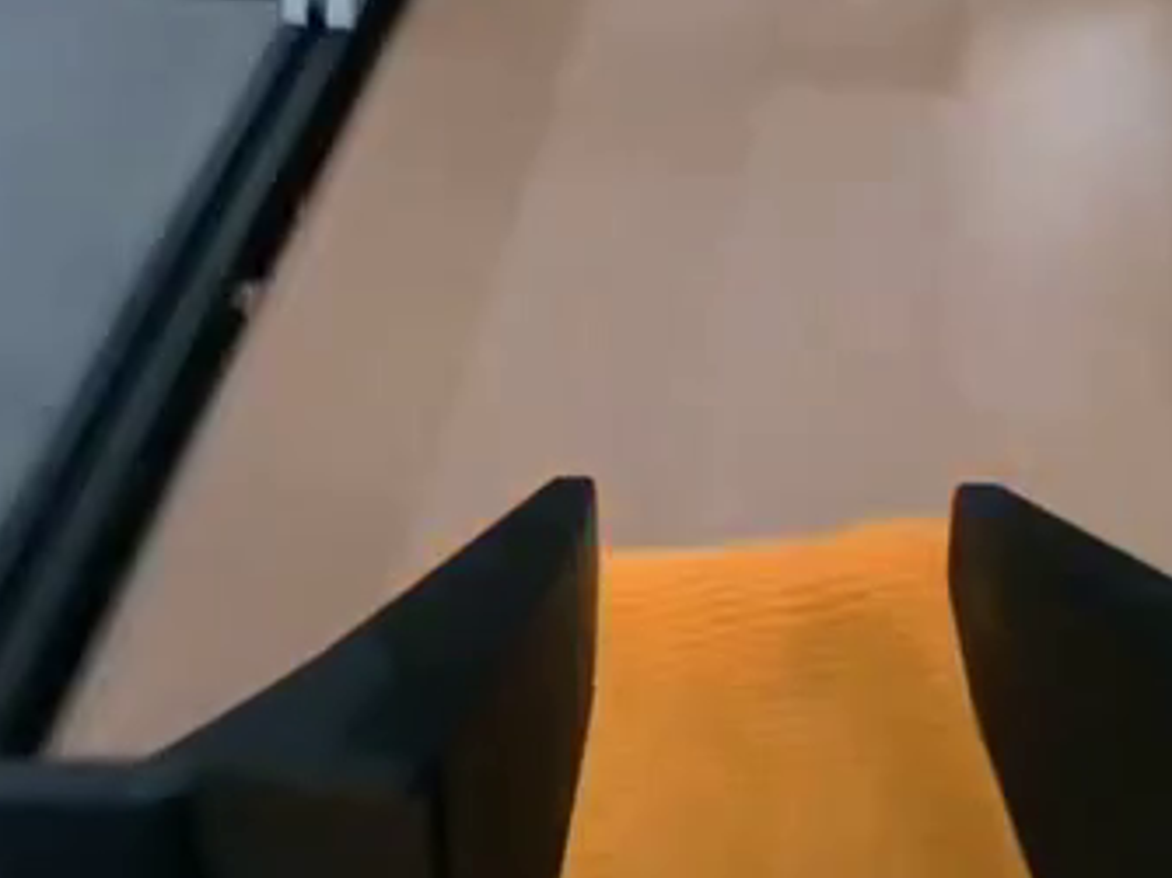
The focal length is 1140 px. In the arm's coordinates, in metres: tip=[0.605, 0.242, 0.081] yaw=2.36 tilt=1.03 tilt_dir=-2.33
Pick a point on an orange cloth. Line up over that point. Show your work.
Orange cloth: pixel (795, 865)
Going straight down, the gripper lands at: (766, 778)
Gap right in the image ~ 0.003 m
Gap up in the image ~ -0.011 m
Image right, in the arm's axes = (cos(yaw), sin(yaw)) = (cos(2.36), sin(2.36)) = (-0.710, 0.704)
Image up, in the arm's axes = (-sin(yaw), cos(yaw)) = (-0.704, -0.710)
Move = gap right * image right + gap up * image up = 0.003 * (-0.710, 0.704) + (-0.011) * (-0.704, -0.710) = (0.006, 0.010) m
Goal = tip + move = (0.605, 0.242) + (0.006, 0.010) = (0.611, 0.252) m
Length of the move = sqrt(0.006**2 + 0.010**2) = 0.012 m
Lined up before the move (within 0.02 m)? 0.012 < 0.02, so yes
